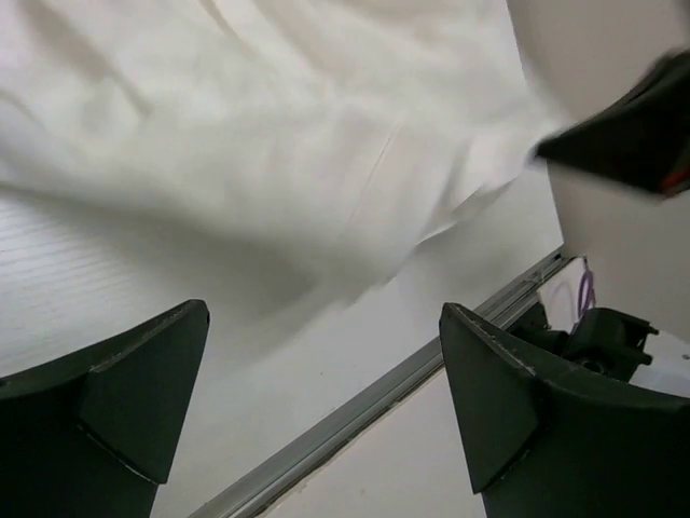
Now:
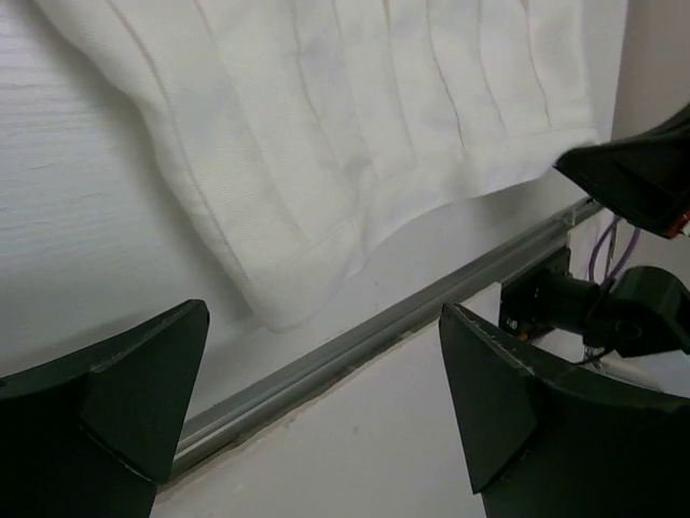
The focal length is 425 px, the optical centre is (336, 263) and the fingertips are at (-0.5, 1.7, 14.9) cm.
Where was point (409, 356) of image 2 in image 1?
[400, 422]
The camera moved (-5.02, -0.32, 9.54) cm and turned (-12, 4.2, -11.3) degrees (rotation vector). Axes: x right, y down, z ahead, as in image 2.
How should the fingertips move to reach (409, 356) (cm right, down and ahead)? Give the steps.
Match in image 1: (400, 422)
Lens distortion: small
With the camera's turn undone = (400, 422) rotated by (12, -4.2, 11.3) degrees = (344, 332)
Disparity in x = 344 − 409 = -65 px
Pixels from centre = 344 − 336 = 8 px
Depth = (focal length × move right − pixels from centre × move ahead) / disparity = (425 × (-5.02) − 8 × 9.54) / (-65) = (-2133.5 − 76.32) / (-65) = -2209.82 / (-65) = 34.0 cm
Right of the camera = (x − centre x) × depth / focal length = (409 − 336) × 34.0 / 425 = 5.8 cm
Down from the camera = (y − centre y) × depth / focal length = (356 − 263) × 34.0 / 425 = 7.4 cm
Offset = (right, down, depth) − fingertips = (5.8, 7.4, 34.0) − (-0.5, 1.7, 14.9) = (6.3, 5.7, 19.1) cm
Between the fingers? no
